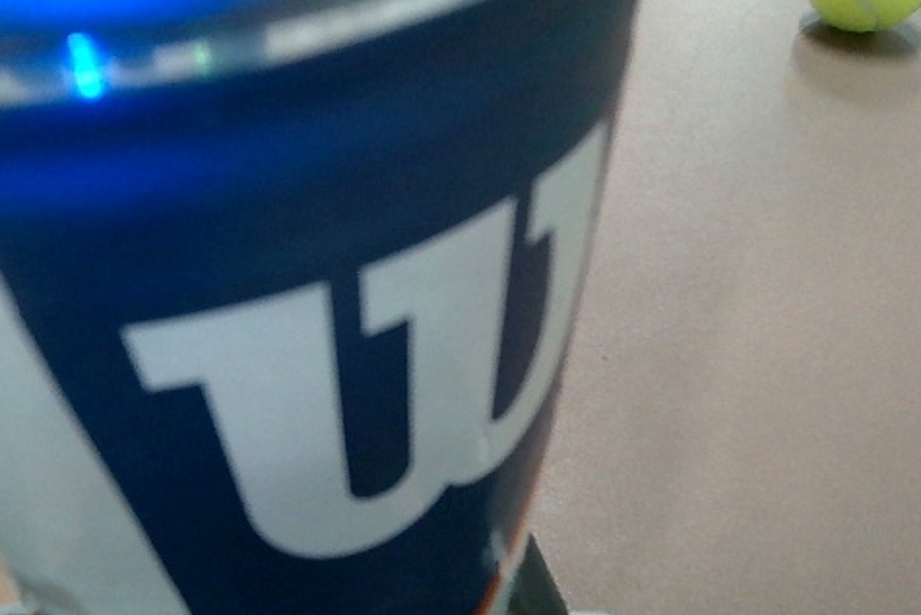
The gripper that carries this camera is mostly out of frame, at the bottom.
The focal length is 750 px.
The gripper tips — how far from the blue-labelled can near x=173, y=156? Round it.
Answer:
~0.14 meters.
